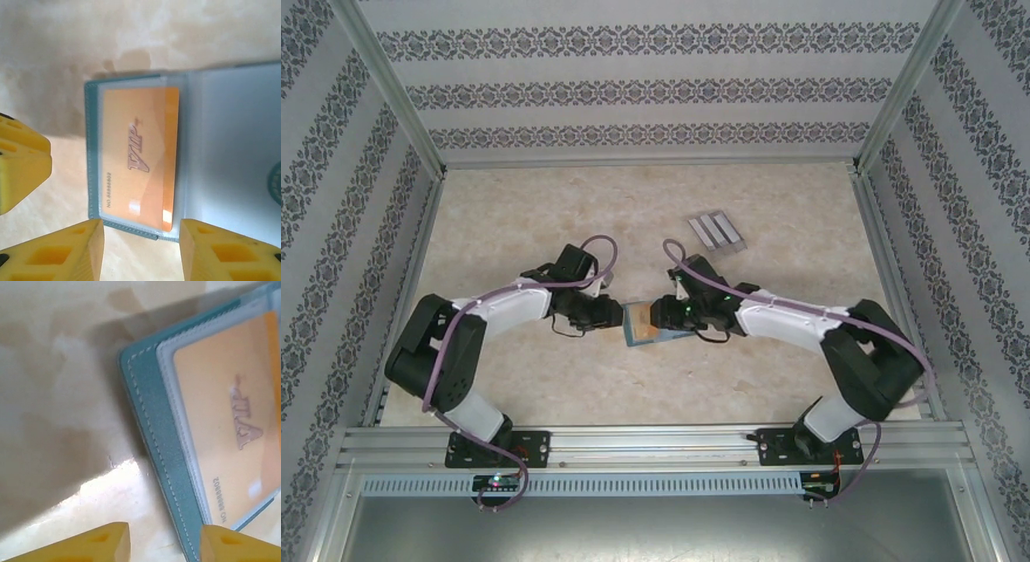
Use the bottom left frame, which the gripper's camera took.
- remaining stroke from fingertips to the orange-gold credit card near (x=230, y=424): 4 cm.
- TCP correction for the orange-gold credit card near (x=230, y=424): 3 cm to the right, then 2 cm up.
